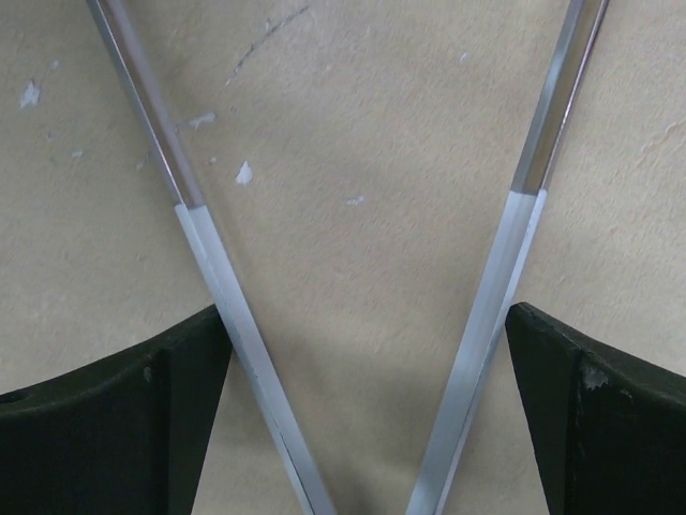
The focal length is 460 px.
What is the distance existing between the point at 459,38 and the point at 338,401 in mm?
127

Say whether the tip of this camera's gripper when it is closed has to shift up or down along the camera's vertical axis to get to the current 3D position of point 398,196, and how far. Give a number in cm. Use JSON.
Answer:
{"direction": "up", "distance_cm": 3.8}

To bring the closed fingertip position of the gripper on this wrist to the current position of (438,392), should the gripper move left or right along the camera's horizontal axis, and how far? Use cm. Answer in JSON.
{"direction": "right", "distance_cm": 2.4}

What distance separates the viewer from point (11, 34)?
15.1 centimetres

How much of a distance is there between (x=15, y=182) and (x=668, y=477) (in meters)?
0.186

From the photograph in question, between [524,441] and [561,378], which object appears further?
[524,441]

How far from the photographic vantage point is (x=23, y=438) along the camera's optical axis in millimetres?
63

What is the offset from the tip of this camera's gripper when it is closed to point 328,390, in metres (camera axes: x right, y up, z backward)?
(-0.014, -0.027, -0.007)

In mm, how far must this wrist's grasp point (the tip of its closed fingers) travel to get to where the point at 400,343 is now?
16

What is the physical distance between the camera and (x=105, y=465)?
0.268 feet

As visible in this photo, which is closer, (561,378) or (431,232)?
(561,378)

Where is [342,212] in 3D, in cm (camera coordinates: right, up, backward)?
(0.0, 1.5, -15.3)

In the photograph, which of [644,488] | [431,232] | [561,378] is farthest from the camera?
[431,232]

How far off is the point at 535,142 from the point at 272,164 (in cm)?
8.7

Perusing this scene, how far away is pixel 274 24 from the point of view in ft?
0.492

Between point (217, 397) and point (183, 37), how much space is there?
112 millimetres

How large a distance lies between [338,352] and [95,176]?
97 mm

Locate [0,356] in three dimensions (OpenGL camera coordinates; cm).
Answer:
(-11.2, -3.3, -15.7)

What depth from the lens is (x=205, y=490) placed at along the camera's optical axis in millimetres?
159

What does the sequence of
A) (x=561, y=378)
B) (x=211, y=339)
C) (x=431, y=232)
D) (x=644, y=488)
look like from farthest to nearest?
(x=431, y=232)
(x=211, y=339)
(x=561, y=378)
(x=644, y=488)

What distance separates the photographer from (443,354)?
0.509 ft

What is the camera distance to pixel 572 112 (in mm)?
150

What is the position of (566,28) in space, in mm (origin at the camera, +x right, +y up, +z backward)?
(74, 76, -149)

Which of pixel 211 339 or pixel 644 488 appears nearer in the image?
pixel 644 488

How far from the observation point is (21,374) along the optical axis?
6.21 inches

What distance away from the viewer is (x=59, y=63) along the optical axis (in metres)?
0.152

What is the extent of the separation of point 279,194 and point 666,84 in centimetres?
13.6
